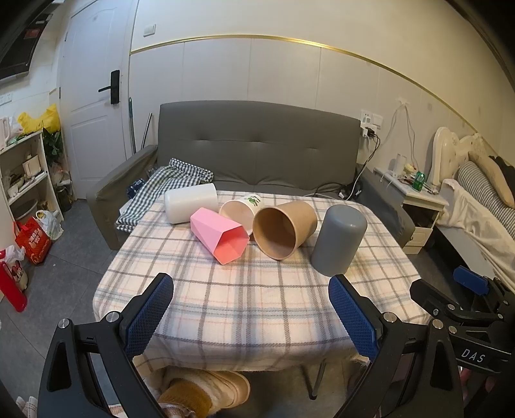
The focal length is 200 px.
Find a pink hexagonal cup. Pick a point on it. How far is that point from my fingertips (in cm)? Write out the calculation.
Where the fingertips would meet: at (249, 271), depth ≈ 13.1 cm
Pink hexagonal cup: at (219, 234), depth ≈ 27.7 cm
Forward = object depth - fingertip depth = 27.7 - 13.1 = 14.6 cm
Right of the fingertips ≈ -4.3 cm
Down from the fingertips ≈ -1.4 cm
Distance = √(forward² + right² + down²) = √(14.6² + (-4.3)² + (-1.4)²) = 15.3 cm
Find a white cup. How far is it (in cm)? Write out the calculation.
Position in the image: (190, 201)
Edges: (164, 208), (217, 199)
Apparent span = √((217 - 164)² + (208 - 199)²) = 54 px
Physical span ≈ 10.3 cm
Distance = focal length × physical span / apparent span = 200 × 10.3 / 54 = 38.1 cm
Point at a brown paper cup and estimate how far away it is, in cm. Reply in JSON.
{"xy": [283, 228], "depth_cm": 36.4}
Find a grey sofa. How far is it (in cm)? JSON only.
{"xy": [257, 141], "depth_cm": 98.5}
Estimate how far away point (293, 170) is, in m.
1.035
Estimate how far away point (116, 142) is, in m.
1.126
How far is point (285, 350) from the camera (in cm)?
19.7
